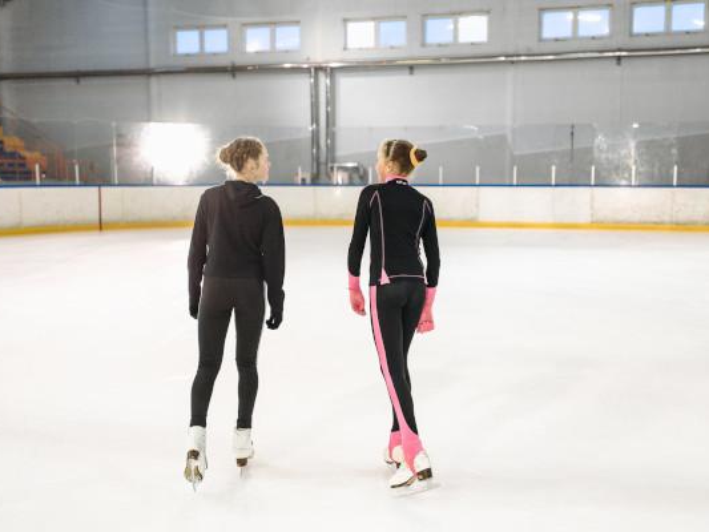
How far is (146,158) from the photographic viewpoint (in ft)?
50.4

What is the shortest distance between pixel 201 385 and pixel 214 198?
69 centimetres

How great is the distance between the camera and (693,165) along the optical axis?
15.3 metres

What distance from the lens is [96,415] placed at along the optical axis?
11.7 feet

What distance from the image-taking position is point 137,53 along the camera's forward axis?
818 inches

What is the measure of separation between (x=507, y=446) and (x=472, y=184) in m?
13.9

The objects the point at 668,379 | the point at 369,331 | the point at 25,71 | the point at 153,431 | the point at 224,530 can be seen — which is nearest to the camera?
the point at 224,530

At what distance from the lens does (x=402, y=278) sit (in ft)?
8.91

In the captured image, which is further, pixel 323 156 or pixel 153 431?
pixel 323 156

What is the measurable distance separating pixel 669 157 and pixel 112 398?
13935 mm

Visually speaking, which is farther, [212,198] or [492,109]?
[492,109]

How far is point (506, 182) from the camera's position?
17.2 metres

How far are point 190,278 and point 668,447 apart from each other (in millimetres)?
2088

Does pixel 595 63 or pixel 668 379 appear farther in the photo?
pixel 595 63

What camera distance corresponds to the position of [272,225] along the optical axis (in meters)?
2.72

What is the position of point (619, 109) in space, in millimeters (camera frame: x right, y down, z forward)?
(6426, -3794, 18054)

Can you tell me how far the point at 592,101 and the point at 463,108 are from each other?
10.3ft

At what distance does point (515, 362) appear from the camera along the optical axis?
4.53 meters

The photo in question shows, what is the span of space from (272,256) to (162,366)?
6.62ft

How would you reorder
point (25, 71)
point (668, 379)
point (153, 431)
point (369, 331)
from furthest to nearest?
point (25, 71) → point (369, 331) → point (668, 379) → point (153, 431)

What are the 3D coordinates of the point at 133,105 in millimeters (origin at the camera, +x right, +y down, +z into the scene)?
(-6170, -4479, 20867)

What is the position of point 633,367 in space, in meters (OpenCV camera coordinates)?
(1.65, 0.60, 4.40)

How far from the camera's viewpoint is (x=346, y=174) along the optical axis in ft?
56.4
